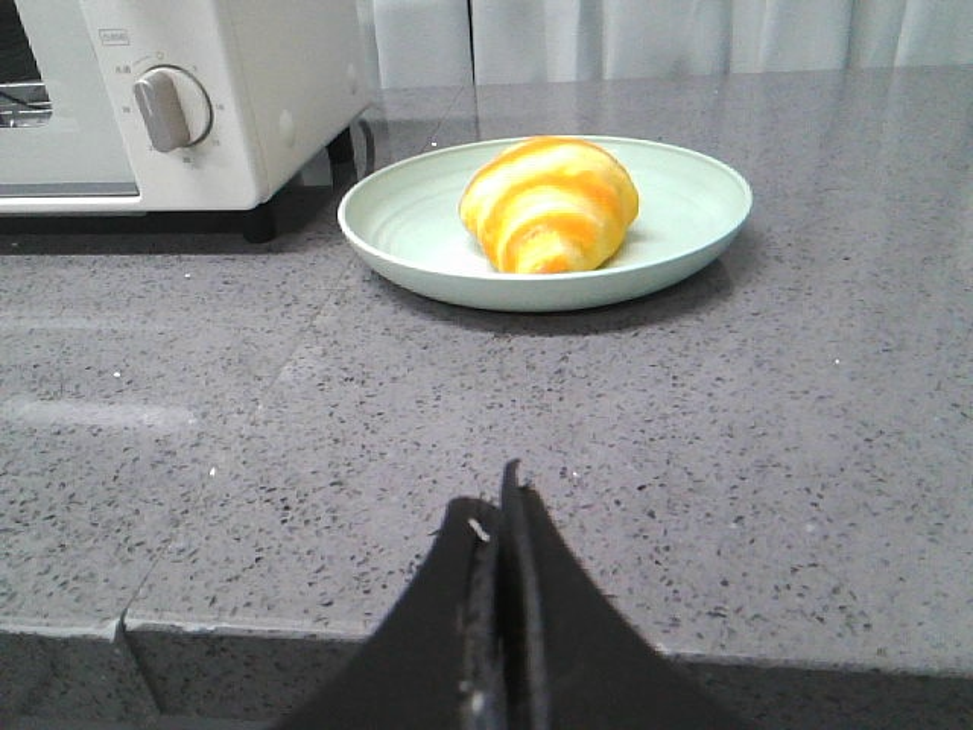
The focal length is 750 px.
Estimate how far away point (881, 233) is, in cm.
36.8
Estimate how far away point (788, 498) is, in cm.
21.4
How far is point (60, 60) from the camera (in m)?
0.35
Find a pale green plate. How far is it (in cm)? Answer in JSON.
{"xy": [397, 216], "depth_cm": 39.8}
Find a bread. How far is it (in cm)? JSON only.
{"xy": [549, 209], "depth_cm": 31.8}
